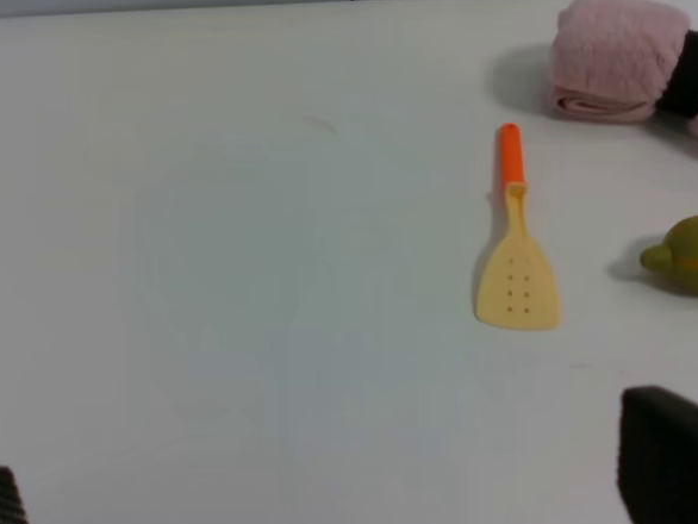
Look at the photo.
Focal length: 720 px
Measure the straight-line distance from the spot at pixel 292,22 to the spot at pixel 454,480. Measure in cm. Looks like 42 cm.
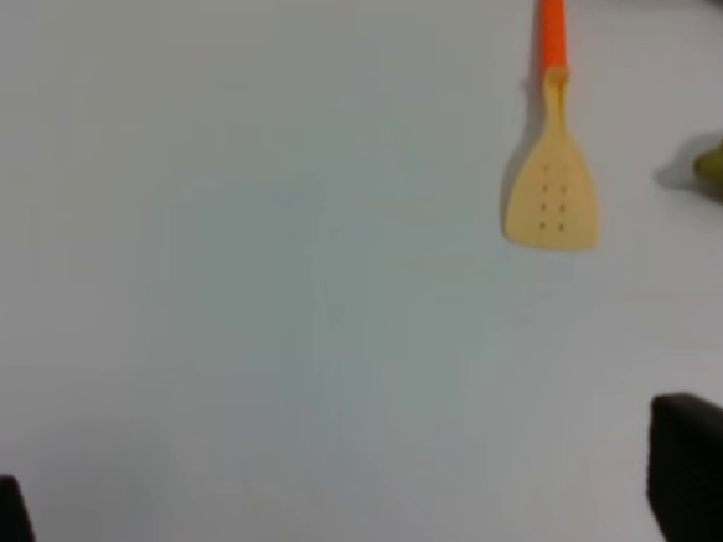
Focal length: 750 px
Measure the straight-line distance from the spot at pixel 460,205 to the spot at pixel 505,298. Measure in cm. Looks like 6 cm.
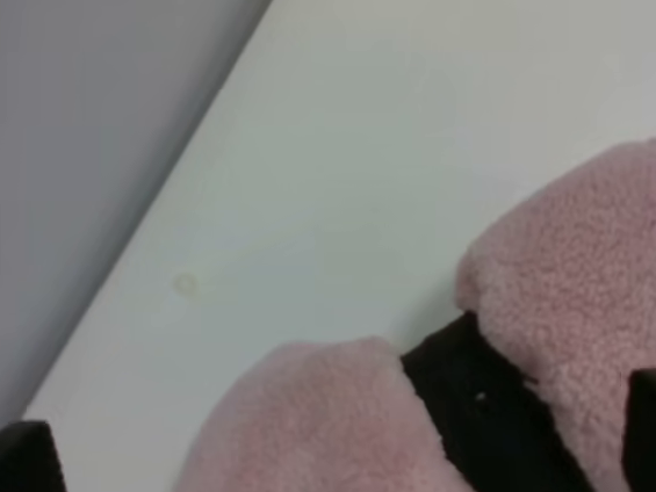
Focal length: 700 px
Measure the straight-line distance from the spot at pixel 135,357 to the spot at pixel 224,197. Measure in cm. Looks like 7 cm.
